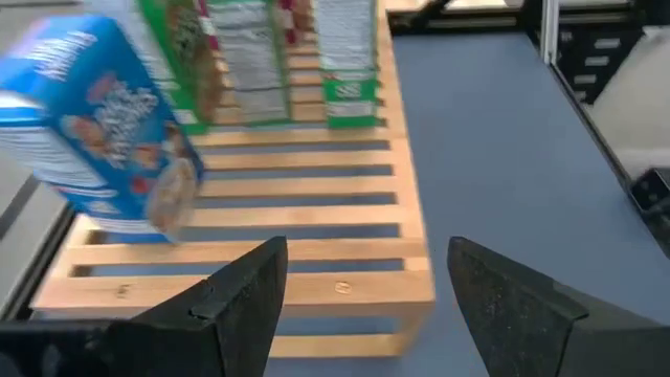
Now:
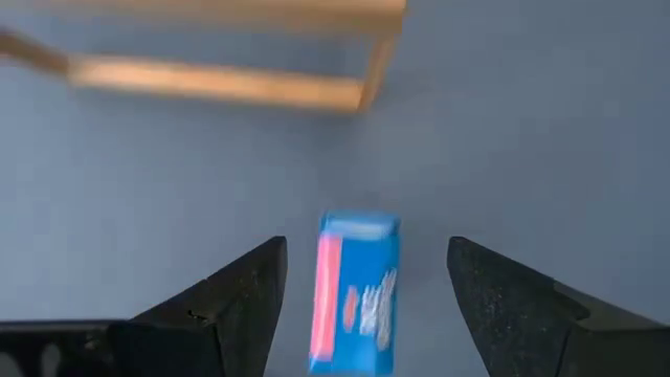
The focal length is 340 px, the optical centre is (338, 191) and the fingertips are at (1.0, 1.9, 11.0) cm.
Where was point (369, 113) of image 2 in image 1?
[403, 357]
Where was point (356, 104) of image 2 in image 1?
[393, 351]
